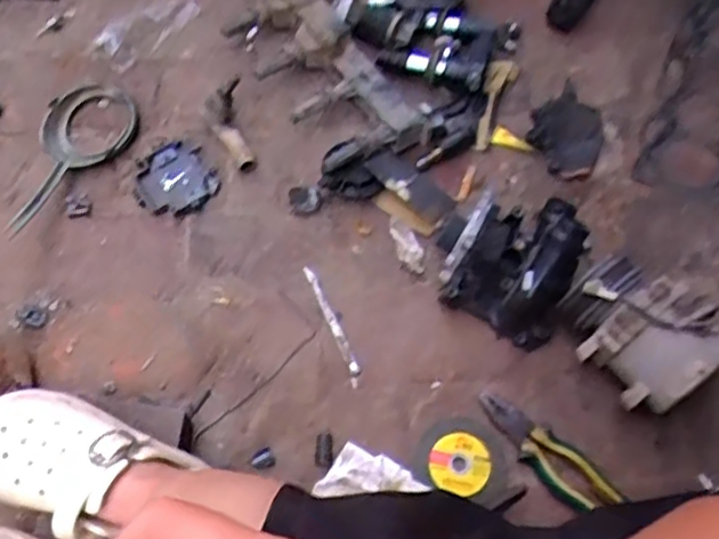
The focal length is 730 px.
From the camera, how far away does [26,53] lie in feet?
3.003

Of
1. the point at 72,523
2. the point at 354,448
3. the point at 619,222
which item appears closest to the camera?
the point at 72,523

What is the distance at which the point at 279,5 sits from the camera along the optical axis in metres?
0.911

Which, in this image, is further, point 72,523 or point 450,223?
point 450,223

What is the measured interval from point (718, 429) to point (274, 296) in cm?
53.1

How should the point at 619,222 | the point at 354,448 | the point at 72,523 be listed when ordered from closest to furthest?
the point at 72,523, the point at 354,448, the point at 619,222

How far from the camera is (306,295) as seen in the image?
85.4 cm

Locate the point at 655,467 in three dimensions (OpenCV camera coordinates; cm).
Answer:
(33.2, 22.2, 81.5)

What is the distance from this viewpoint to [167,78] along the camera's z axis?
0.926 meters

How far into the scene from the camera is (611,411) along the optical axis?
32.33 inches

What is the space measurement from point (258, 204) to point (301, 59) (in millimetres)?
187

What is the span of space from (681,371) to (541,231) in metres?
0.211

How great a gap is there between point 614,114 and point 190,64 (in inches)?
21.23

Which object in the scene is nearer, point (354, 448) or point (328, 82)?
point (354, 448)

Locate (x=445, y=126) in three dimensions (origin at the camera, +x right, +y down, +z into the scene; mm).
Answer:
(111, -185, 938)

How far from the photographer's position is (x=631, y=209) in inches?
36.50

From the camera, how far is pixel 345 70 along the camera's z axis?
899 millimetres

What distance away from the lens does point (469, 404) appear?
81.2 cm

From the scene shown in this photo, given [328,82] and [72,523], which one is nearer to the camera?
[72,523]

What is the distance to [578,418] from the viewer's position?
0.828 meters

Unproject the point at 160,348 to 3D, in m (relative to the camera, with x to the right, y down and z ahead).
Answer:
(-0.225, 0.090, 0.822)

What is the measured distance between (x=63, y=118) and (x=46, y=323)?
25.9cm

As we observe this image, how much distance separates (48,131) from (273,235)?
30.5 cm
